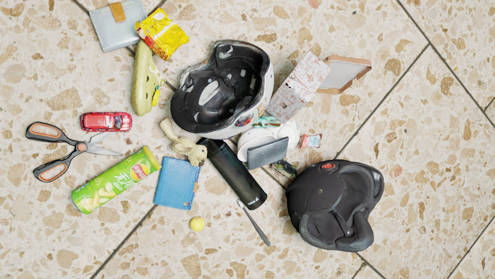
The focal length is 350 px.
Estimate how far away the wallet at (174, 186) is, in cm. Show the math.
Edge pixels: (183, 159), (172, 207)
Real span ~ 13.3 cm
Span in pixels = sqrt((183 - 172)**2 + (207 - 159)**2) = 49 px
Distance from the camera = focal length * real span / span in pixels = 350 * 13.3 / 49 = 95.0 cm
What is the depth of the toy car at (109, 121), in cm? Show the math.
Edge pixels: (80, 121), (132, 121)
Real span ~ 12.8 cm
Span in pixels = 132 - 80 = 52 px
Distance from the camera = focal length * real span / span in pixels = 350 * 12.8 / 52 = 86.2 cm
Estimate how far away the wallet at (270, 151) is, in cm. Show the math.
Edge pixels: (247, 159), (287, 147)
Real span ~ 11.5 cm
Span in pixels = sqrt((287 - 247)**2 + (159 - 147)**2) = 42 px
Distance from the camera = focal length * real span / span in pixels = 350 * 11.5 / 42 = 95.8 cm
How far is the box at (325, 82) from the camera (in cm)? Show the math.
Edge pixels: (269, 113), (367, 60)
Real span ~ 29.9 cm
Span in pixels = sqrt((367 - 269)**2 + (113 - 60)**2) = 111 px
Distance from the camera = focal length * real span / span in pixels = 350 * 29.9 / 111 = 94.3 cm
